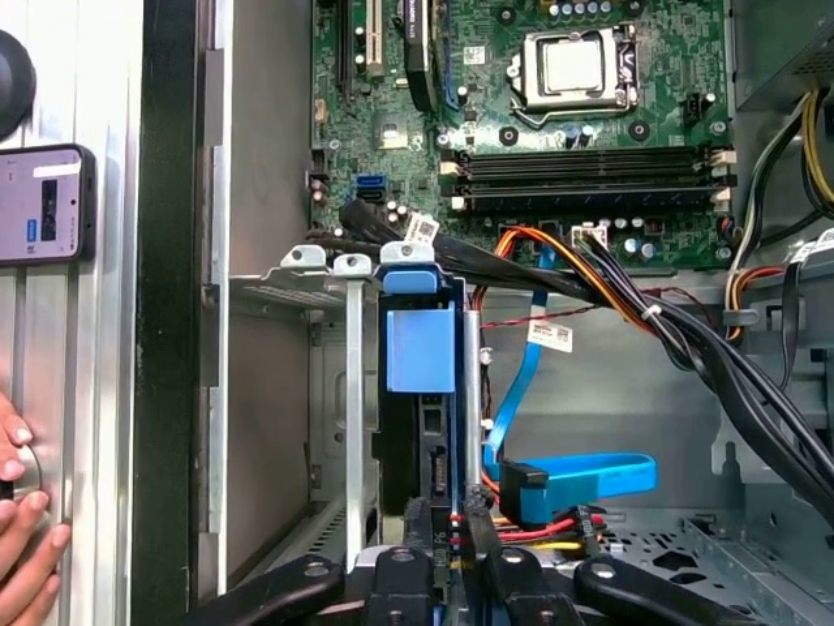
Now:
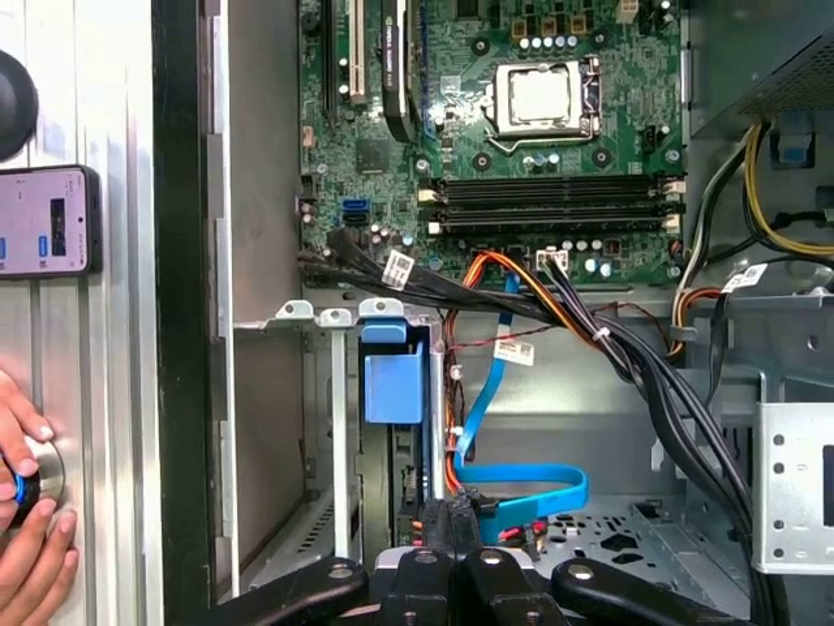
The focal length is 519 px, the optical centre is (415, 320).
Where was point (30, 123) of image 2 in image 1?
[26, 104]
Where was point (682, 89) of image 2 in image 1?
[726, 58]
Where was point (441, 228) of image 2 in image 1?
[465, 203]
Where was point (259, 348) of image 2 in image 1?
[260, 331]
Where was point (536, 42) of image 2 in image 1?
[566, 8]
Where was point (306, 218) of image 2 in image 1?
[317, 195]
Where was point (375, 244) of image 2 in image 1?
[392, 223]
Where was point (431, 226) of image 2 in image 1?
[455, 200]
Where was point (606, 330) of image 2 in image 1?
[657, 308]
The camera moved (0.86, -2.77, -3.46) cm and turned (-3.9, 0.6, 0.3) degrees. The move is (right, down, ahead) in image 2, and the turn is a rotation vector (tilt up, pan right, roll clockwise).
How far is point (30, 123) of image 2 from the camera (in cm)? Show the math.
Match in image 1: (26, 104)
Lens distortion: small
Corrected for the turn = (26, 104) rotated by (3.9, -0.6, -0.3) degrees = (4, 61)
Shift in y = 61 − 123 = -62 px
Pixels from centre = 61 − 320 = -259 px
Depth = (focal length × move down − pixels from centre × move ahead) ÷ shift = (519 × (-2.77) − (-259) × (-3.46)) ÷ (-62) = (-1437.63 − 896.14) ÷ (-62) = -2333.77 ÷ (-62) = 37.6 cm
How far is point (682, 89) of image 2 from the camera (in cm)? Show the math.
Match in image 1: (726, 58)
Lens distortion: small
Corrected for the turn = (726, 58) rotated by (3.9, -0.6, -0.3) degrees = (729, 12)
Shift in y = 12 − 89 = -77 px
Pixels from centre = 12 − 320 = -308 px
Depth = (focal length × move down − pixels from centre × move ahead) ÷ shift = (519 × (-2.77) − (-308) × (-3.46)) ÷ (-77) = (-1437.63 − 1065.68) ÷ (-77) = -2503.31 ÷ (-77) = 32.5 cm
